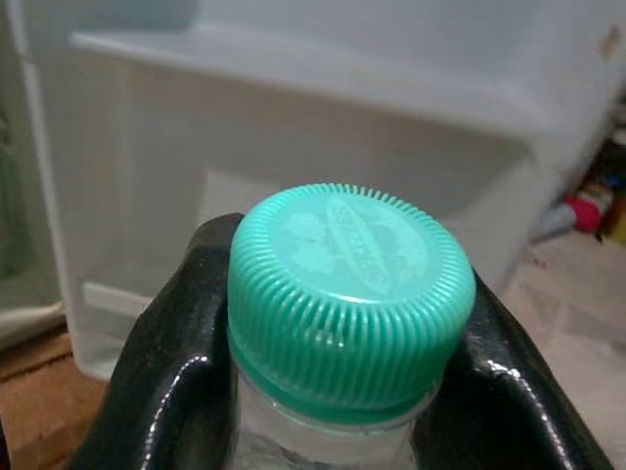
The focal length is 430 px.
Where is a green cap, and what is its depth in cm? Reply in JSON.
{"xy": [350, 286], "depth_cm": 5.7}
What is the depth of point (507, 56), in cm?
28.0
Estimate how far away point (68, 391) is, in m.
0.512
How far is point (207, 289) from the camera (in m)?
0.065
